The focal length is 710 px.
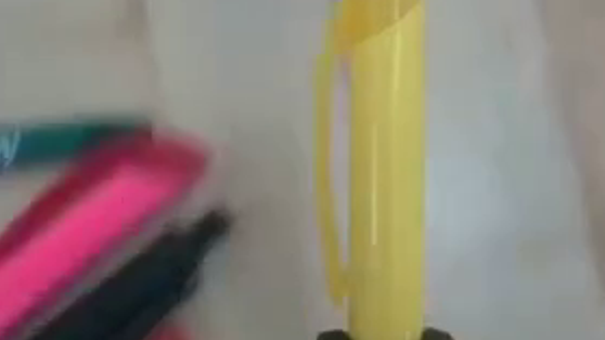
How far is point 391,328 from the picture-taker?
0.10 meters

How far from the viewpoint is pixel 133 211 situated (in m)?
0.14

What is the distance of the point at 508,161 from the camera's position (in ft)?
0.52

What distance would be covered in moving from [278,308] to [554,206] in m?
0.07

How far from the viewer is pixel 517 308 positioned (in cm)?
15.1

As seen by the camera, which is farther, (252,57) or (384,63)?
(252,57)

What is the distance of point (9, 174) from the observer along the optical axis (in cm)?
14.7

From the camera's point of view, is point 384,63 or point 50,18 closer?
point 384,63

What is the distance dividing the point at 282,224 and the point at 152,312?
0.107 ft

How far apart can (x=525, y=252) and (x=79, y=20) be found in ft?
0.36

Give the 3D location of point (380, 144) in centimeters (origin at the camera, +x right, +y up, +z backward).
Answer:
(1.1, 0.3, -9.8)

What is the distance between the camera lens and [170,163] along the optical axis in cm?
14.3

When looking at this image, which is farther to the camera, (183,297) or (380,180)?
(183,297)

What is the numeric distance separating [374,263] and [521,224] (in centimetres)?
6.9

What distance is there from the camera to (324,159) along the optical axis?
15.3cm

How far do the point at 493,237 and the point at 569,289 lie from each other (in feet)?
0.07

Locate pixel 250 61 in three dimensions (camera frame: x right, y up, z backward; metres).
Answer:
(-0.011, 0.023, -0.156)

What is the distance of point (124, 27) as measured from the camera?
156mm

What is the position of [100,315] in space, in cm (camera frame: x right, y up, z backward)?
(-4.0, -2.9, -13.7)

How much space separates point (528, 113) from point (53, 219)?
10.4 cm

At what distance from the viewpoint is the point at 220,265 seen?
147 millimetres
